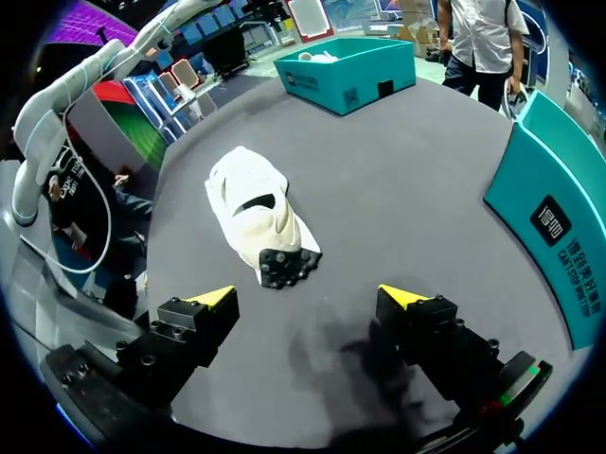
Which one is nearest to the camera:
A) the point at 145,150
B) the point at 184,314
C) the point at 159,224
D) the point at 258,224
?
the point at 184,314

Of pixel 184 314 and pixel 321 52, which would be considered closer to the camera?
pixel 184 314

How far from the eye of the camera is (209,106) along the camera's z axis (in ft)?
12.911

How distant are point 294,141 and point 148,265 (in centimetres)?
47.3

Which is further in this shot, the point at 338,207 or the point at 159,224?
the point at 159,224

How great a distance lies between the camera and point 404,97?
1.358ft

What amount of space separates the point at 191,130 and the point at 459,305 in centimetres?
114.9

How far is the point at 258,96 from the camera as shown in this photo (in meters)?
0.741

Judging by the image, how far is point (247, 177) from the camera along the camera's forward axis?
256mm

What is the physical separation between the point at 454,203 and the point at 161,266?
0.568 m

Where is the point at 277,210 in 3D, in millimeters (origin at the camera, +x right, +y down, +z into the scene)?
(-31, -8, 206)

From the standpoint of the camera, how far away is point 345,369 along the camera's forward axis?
17.3 cm

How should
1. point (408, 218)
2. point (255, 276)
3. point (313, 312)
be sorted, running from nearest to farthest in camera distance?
point (313, 312)
point (408, 218)
point (255, 276)

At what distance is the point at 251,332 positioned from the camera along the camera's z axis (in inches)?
8.97

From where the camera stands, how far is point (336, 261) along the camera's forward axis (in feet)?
0.824

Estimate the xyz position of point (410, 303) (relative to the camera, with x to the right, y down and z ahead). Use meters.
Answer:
(0.048, 0.040, 0.079)

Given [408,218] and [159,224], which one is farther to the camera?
[159,224]

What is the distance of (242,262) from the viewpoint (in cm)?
29.4

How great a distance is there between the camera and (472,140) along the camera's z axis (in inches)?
11.00

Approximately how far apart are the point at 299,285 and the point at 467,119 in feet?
1.632

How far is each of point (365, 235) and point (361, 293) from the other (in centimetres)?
7.7

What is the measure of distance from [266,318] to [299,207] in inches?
6.89

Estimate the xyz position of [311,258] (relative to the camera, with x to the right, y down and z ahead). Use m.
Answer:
(0.005, 0.050, 0.244)
